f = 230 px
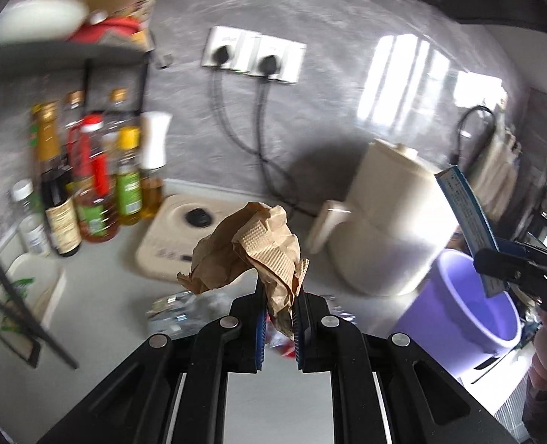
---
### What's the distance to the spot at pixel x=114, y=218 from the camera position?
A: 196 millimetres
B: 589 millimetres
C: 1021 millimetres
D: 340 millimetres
D

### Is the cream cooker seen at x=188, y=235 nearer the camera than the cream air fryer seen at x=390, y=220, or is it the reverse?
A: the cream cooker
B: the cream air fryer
B

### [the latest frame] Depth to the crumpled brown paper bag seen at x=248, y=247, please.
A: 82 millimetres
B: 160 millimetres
A

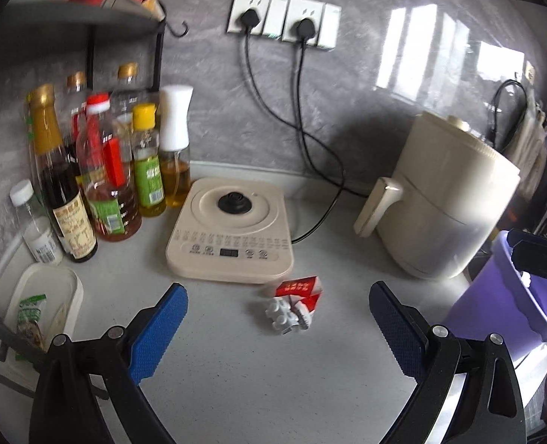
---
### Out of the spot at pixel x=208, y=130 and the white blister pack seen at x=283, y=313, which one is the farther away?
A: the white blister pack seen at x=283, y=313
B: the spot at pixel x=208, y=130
B

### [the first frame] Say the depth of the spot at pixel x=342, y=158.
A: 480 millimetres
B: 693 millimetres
A

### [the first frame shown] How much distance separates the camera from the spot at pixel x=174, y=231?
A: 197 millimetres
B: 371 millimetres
B

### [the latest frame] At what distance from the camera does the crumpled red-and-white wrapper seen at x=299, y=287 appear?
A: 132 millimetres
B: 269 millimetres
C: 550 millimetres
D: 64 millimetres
B

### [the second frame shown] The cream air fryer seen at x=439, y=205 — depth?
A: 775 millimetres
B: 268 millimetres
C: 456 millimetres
B

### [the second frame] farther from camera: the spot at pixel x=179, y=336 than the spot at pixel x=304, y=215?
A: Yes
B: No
B

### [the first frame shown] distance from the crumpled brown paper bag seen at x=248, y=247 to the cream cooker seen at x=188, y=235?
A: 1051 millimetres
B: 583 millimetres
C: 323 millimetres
C

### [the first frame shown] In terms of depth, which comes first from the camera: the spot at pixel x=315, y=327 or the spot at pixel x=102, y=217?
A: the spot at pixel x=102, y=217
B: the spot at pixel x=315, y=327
B

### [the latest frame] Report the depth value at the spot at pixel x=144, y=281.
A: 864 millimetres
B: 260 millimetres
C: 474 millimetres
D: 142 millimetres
B

